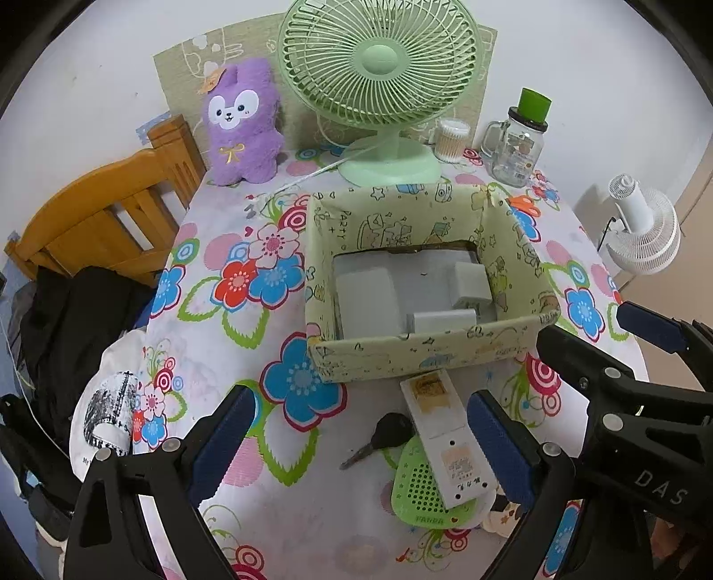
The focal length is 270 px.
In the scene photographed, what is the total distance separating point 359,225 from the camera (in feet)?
0.866

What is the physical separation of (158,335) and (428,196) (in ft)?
1.144

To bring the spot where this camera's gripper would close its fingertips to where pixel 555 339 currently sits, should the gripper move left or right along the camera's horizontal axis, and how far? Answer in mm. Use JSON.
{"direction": "right", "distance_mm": 86}

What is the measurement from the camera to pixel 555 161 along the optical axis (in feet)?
1.598

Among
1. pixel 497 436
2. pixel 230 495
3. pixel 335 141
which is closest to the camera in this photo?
pixel 497 436

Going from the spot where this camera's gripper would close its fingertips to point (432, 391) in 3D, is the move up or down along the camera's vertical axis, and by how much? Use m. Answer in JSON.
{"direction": "down", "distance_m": 0.035}

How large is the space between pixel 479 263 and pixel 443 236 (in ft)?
0.205

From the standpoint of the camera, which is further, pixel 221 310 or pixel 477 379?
pixel 221 310

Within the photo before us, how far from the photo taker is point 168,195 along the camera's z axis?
1.548 feet

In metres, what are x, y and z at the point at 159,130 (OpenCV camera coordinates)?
(-0.353, -0.319, 0.306)

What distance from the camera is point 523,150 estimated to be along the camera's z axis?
1.098 ft

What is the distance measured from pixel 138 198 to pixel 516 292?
70.9 centimetres

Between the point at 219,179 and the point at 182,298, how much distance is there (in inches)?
9.15

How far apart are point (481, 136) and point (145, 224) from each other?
79.5 centimetres

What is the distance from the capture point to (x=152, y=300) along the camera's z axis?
0.647 metres

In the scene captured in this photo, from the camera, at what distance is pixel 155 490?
4.6cm

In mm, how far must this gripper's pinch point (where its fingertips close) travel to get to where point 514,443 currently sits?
79

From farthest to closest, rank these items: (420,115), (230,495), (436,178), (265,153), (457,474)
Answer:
(436,178), (265,153), (420,115), (230,495), (457,474)

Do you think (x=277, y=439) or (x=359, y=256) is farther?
(x=359, y=256)

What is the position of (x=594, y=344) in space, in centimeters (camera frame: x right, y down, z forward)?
(31.2, 4.3, 26.3)

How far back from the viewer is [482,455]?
0.179 m

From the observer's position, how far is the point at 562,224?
368 millimetres

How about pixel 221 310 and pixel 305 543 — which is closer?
pixel 305 543

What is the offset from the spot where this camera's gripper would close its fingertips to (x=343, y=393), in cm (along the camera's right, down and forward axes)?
(-1.5, 4.1, 11.7)

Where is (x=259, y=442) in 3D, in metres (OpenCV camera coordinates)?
(-0.094, 0.123, 0.224)

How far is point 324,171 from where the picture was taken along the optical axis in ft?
1.360

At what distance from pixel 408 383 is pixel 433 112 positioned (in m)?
0.306
